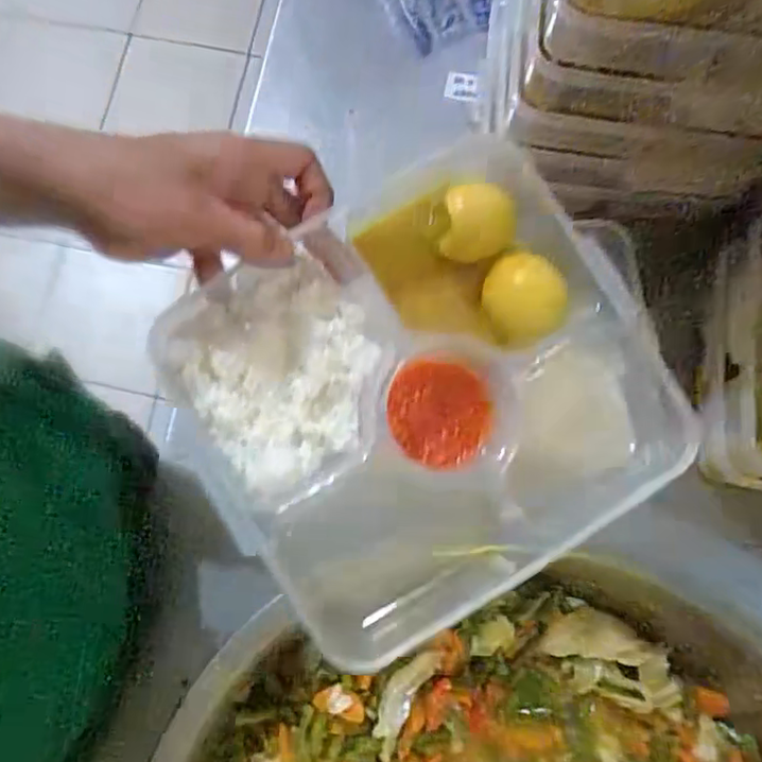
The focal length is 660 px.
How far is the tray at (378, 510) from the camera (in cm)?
37.3
